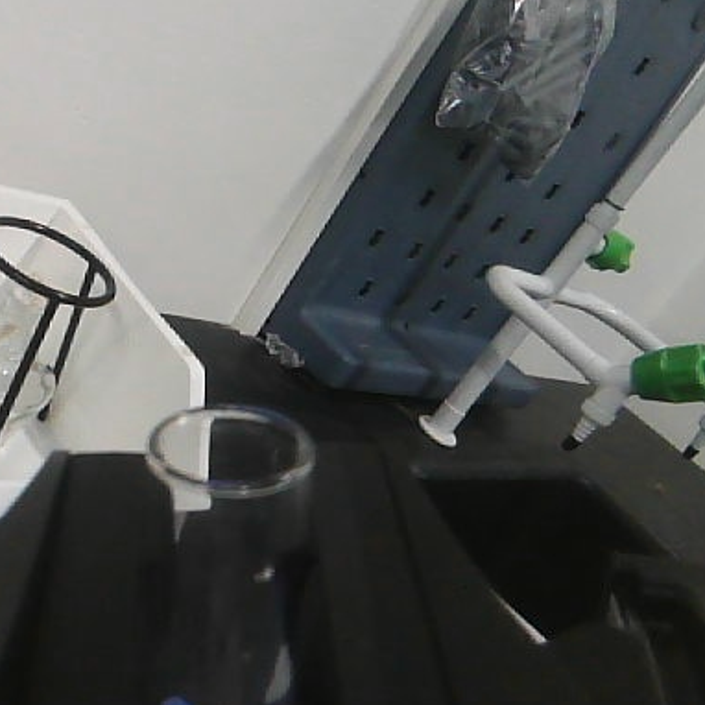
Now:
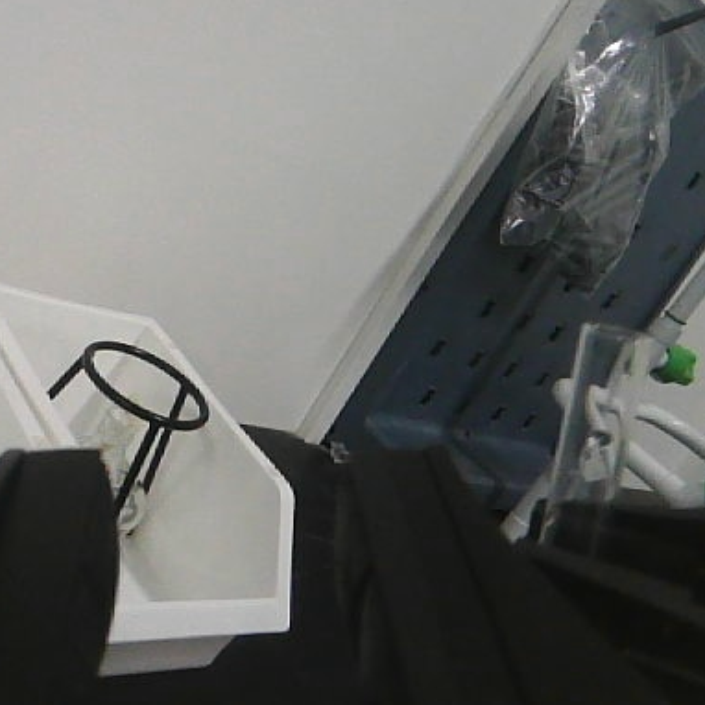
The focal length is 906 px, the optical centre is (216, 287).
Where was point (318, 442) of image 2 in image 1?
[254, 333]
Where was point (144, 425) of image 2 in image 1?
[44, 302]
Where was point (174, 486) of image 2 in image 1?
[87, 369]
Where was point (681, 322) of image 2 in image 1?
[620, 207]
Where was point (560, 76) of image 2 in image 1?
out of view
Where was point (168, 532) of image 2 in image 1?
[81, 415]
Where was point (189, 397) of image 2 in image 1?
[97, 276]
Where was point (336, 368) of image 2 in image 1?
[272, 258]
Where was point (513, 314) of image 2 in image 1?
[454, 203]
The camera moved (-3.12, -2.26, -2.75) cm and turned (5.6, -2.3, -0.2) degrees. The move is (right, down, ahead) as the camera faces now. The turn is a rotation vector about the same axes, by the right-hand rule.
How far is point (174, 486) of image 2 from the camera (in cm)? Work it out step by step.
In image 1: (87, 369)
Lens distortion: small
With the camera's turn undone = (87, 369) rotated by (-5.6, 2.3, 0.2) degrees = (122, 458)
Disparity in x = 122 − 174 = -52 px
Pixels from centre = 122 − 216 = -94 px
Depth = (focal length × move right − pixels from centre × move ahead) ÷ disparity = (906 × (-3.12) − (-94) × (-2.75)) ÷ (-52) = (-2826.72 − 258.5) ÷ (-52) = -3085.22 ÷ (-52) = 59.3 cm
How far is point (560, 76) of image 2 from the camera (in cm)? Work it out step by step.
In image 1: out of view, so can't triangulate
Depth ≈ 79.7 cm
